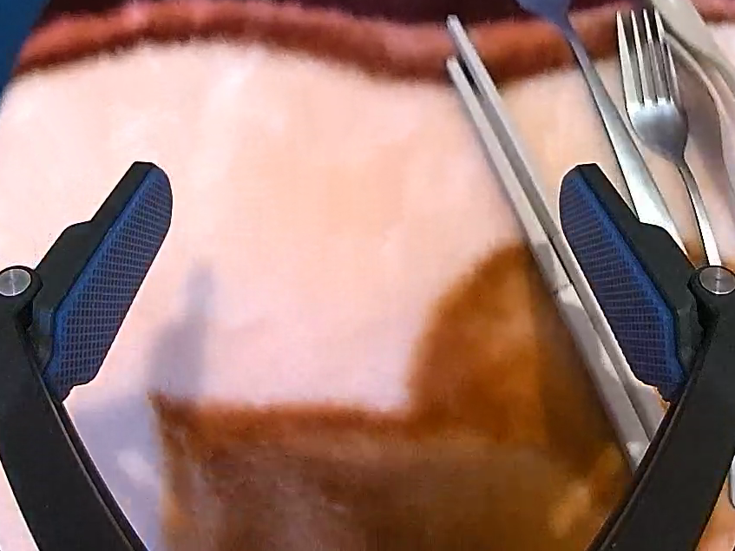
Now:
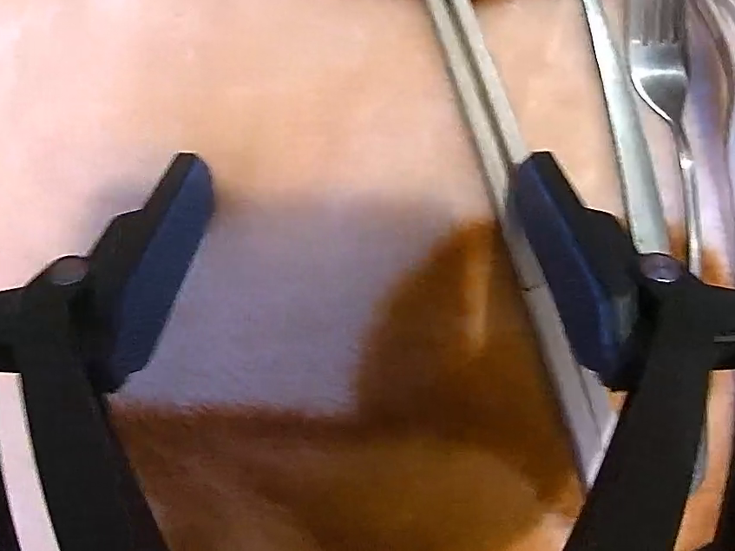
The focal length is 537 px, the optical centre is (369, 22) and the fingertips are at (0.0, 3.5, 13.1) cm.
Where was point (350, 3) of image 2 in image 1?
[400, 94]
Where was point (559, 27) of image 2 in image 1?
[566, 97]
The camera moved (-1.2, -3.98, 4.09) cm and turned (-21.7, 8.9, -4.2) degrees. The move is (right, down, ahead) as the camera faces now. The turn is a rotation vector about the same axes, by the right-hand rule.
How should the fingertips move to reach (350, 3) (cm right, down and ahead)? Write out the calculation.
Same point in image 1: (400, 94)
Lens distortion: small
With the camera's turn undone = (400, 94) rotated by (21.7, -8.9, 4.2) degrees = (317, -114)
Shift in y = -114 - 3 = -117 px
Pixels from centre = -114 - 22 = -136 px
Depth = (focal length · move down - pixels from centre · move ahead) / shift = (537 · (-3.98) - (-136) · 4.09) / (-117) = (-2137.26 - (-556.24)) / (-117) = -1581.02 / (-117) = 13.5 cm
Right of the camera = (x - centre x) · depth / focal length = (350 - 369) · 13.5 / 537 = -0.5 cm
Down from the camera = (y - centre y) · depth / focal length = (3 - 22) · 13.5 / 537 = -0.5 cm
Offset = (right, down, depth) - fingertips = (-0.5, -0.5, 13.5) - (0.0, 3.5, 13.1) = (-0.5, -4.0, 0.4) cm
Would closing now pinch that exact spot? no
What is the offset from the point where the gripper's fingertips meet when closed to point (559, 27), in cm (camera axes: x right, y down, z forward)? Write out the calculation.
Same point in image 1: (566, 97)
Lens distortion: small
With the camera's turn undone = (566, 97) rotated by (21.7, -8.9, 4.2) degrees = (479, -97)
Shift in y = -97 - 27 = -124 px
Pixels from centre = -97 - 22 = -119 px
Depth = (focal length · move down - pixels from centre · move ahead) / shift = (537 · (-3.98) - (-119) · 4.09) / (-124) = (-2137.26 - (-486.71)) / (-124) = -1650.55 / (-124) = 13.3 cm
Right of the camera ≈ 4.9 cm
Down from the camera ≈ 0.1 cm
Offset = (right, down, depth) - fingertips = (4.9, 0.1, 13.3) - (0.0, 3.5, 13.1) = (4.9, -3.4, 0.2) cm
Would closing now pinch that exact spot? no
